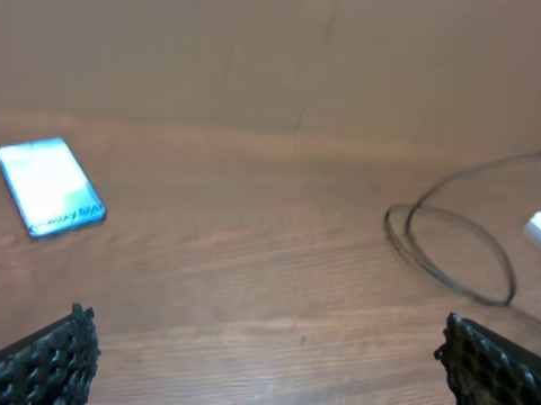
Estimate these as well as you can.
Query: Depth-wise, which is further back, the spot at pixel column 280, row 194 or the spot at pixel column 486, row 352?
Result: The spot at pixel column 280, row 194
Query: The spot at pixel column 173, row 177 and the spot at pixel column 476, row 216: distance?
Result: 48.0 centimetres
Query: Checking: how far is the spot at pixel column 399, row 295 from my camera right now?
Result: 42.3 centimetres
